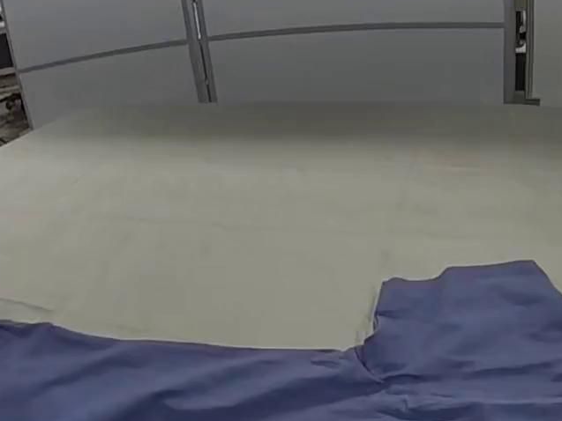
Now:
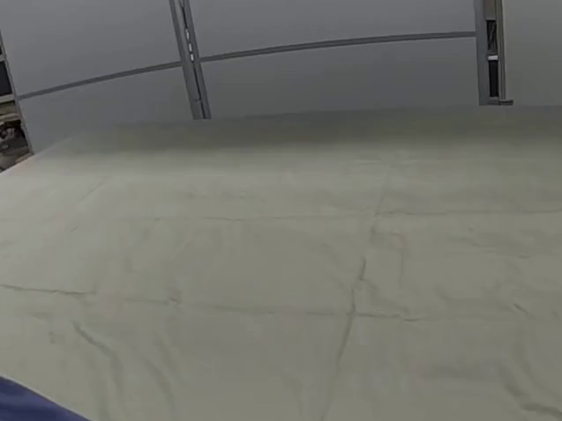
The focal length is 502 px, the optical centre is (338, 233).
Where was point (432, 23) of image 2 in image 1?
[458, 11]
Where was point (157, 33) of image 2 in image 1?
[164, 10]
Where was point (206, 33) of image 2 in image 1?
[215, 12]
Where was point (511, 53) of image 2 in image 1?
[540, 47]
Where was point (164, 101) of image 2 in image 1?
[168, 82]
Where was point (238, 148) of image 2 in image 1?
[240, 139]
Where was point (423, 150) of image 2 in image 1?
[444, 153]
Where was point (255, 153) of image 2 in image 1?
[258, 146]
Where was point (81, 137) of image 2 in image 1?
[77, 118]
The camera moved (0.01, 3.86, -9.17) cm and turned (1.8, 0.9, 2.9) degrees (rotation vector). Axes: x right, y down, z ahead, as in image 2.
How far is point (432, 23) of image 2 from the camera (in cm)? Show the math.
In image 1: (458, 11)
Lens distortion: too large to triangulate
Depth by eye: about 143.1 cm
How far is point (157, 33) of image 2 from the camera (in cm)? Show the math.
In image 1: (164, 10)
Lens distortion: too large to triangulate
Depth by eye: about 163.8 cm
